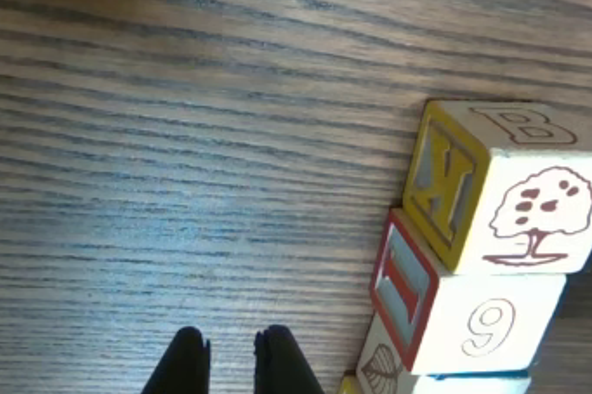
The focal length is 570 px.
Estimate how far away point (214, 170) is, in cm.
13.6
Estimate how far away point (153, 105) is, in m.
0.126
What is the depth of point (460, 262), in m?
0.118
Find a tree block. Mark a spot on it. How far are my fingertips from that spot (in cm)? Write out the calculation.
Where the fingertips would meet: pixel (219, 356), depth ~ 9.5 cm
Tree block: pixel (513, 174), depth ~ 11.0 cm
Ahead = object depth - fingertip depth = 11.0 - 9.5 = 1.5 cm
Right of the fingertips ~ 5.7 cm
Down from the fingertips ~ -3.0 cm
Total distance = sqrt(ahead**2 + right**2 + down**2) = sqrt(1.5**2 + 5.7**2 + (-3.0)**2) = 6.6 cm
